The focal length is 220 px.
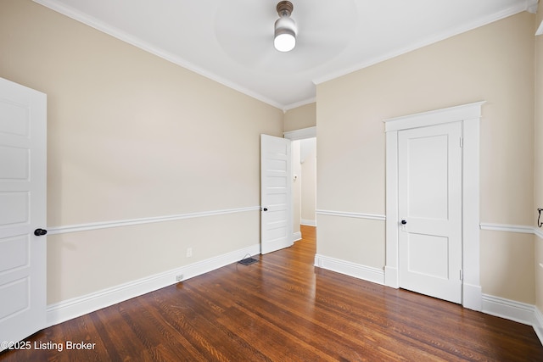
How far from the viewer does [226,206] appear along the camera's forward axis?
358 centimetres

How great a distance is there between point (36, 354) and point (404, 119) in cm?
414

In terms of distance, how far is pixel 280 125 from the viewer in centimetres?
462

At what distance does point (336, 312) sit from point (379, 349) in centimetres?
54

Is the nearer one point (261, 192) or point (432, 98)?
point (432, 98)

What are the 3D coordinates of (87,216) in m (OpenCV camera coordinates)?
(-1.88, 0.37, 2.22)

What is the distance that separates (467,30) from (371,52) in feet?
3.07

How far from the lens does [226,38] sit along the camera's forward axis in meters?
2.48

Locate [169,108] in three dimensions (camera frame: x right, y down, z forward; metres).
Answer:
(-1.35, -0.95, 2.87)

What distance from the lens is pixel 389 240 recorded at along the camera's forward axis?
2783 mm

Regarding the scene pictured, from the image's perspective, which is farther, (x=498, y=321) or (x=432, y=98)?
(x=432, y=98)

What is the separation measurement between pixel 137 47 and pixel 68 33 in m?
0.63

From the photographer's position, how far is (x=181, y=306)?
233 centimetres

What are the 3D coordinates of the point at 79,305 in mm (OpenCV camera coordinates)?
(-1901, 1234, 2146)

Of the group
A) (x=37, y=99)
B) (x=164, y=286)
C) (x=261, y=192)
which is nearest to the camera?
(x=37, y=99)

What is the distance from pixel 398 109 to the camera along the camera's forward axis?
2766 millimetres

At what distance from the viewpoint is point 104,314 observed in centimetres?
219

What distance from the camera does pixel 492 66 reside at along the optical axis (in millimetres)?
2201

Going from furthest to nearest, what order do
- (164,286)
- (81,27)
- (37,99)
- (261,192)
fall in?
(261,192), (164,286), (81,27), (37,99)

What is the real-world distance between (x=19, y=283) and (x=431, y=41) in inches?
184

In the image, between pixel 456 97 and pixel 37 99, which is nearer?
pixel 37 99

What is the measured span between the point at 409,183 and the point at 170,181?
3.03 metres

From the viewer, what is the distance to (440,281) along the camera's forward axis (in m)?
2.45
